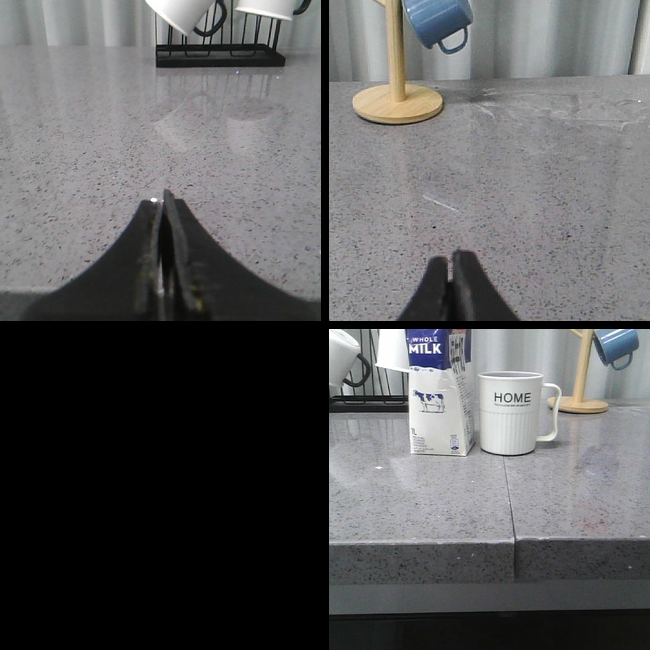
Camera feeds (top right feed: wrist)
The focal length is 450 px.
What's the z-distance of the wooden stand at 397,93 from the camera in meters? Use a full sentence.
In this image, the depth of the wooden stand at 397,93 is roughly 0.621m.
Between point 647,295 and point 496,196, what's closest to the camera? Use a full sentence.
In this photo, of point 647,295 and point 496,196, the one closer to the camera is point 647,295.
Which of point 372,78 and point 396,52 is at the front, depth-wise? Use a full sentence.
In the depth comparison of point 372,78 and point 396,52, the closer one is point 396,52.
Quick one: depth of point 576,309 in meters? Use a full sentence.
In camera coordinates, point 576,309 has a depth of 0.316m.
How far is point 492,64 from where the picture was taken in meters? Use a full sentence.
From the viewpoint of this photo, point 492,64 is 0.783m away.
How far into the scene is point 592,268, counting from the camera in meters? Use a full sentence.
Along the camera's viewing axis, point 592,268 is 0.353m out.
Tell me how far it is between point 396,52 and the wooden stand at 397,93. Use meters. Use a full sentence.
The Euclidean distance from point 396,52 to the wooden stand at 397,93 measures 0.059m.
